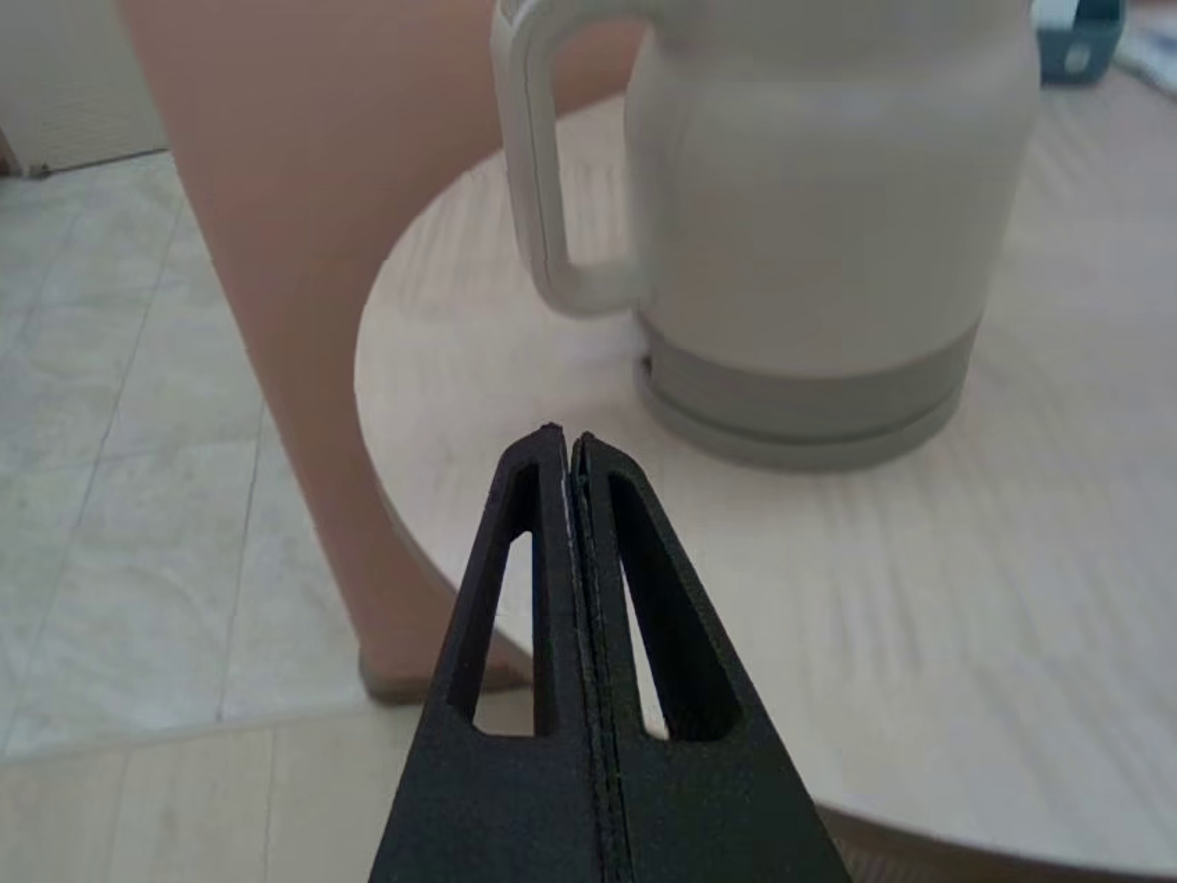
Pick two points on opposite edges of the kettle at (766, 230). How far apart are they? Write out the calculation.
True size ≈ 17.2 cm
Edge pixels: (517, 230), (1003, 230)
Size in pixels = 1003 − 517 = 486 px
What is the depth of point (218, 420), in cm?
170.0
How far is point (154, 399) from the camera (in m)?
1.778
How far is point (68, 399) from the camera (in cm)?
181.7
